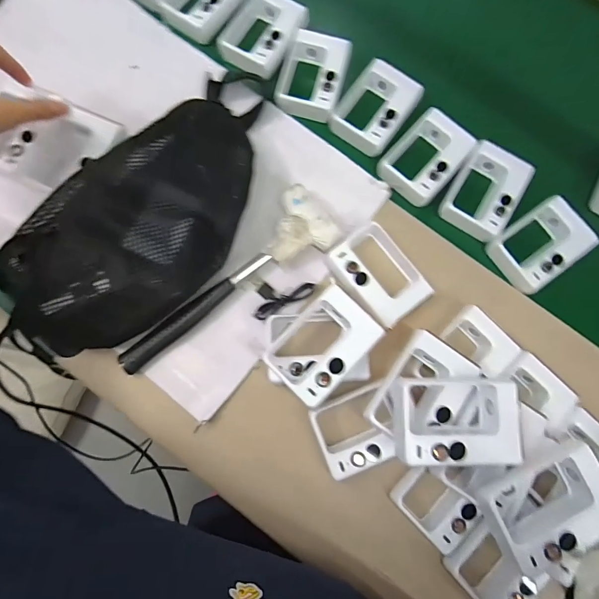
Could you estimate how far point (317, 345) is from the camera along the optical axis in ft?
1.25

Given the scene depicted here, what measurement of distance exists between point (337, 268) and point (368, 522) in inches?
9.60

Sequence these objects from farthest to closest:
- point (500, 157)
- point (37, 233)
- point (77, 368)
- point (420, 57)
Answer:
point (420, 57) > point (500, 157) > point (77, 368) > point (37, 233)

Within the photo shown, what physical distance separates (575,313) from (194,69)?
0.56 m

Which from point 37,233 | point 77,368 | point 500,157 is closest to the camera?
point 37,233

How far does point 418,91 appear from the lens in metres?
0.42

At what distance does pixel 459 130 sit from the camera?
41.7 centimetres

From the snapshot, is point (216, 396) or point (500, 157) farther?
point (500, 157)

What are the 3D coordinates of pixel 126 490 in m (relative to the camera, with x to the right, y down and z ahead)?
(-0.258, 0.286, 0.564)

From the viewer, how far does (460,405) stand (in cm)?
32.7

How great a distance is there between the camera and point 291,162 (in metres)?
0.42

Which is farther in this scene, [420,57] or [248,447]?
[420,57]

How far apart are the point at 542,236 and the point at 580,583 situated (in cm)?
33.5

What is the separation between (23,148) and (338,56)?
13.83 inches

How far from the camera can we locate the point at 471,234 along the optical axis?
0.41m

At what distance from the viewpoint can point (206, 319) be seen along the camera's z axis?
377 mm

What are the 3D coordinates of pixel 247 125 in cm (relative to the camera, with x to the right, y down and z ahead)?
(-5.7, -19.0, 41.2)

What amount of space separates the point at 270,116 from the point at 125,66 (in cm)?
18.9

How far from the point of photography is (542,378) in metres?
0.37

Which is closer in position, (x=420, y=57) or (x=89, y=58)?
(x=89, y=58)

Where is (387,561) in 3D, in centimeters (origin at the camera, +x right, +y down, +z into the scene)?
(8.3, 24.7, 35.6)

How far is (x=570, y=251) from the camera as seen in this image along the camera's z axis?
0.40 meters

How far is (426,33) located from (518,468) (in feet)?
3.50
